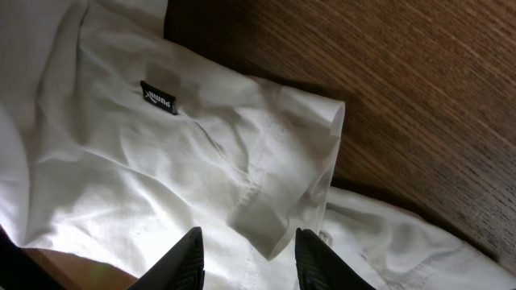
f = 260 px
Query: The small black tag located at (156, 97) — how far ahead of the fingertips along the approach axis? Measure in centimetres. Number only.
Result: 3.8
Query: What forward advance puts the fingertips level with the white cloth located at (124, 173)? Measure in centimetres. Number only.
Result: 4.6
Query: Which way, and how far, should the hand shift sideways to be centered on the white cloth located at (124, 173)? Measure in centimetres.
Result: left: 6.9
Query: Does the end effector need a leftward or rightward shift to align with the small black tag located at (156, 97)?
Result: left
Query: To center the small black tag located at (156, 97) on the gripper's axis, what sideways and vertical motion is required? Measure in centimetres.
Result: left: 4.2 / up: 4.3
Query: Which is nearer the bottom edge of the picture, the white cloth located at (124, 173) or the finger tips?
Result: the finger tips
